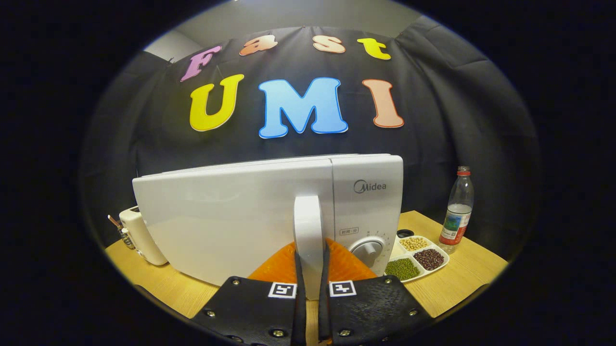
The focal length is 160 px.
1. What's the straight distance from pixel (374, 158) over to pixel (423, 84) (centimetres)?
89 cm
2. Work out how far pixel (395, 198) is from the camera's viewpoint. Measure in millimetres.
128 mm
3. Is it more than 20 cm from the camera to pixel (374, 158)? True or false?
false
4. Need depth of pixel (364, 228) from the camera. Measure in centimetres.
13 cm
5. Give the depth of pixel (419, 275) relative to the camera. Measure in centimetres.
17 cm
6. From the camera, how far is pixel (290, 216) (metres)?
0.13 m
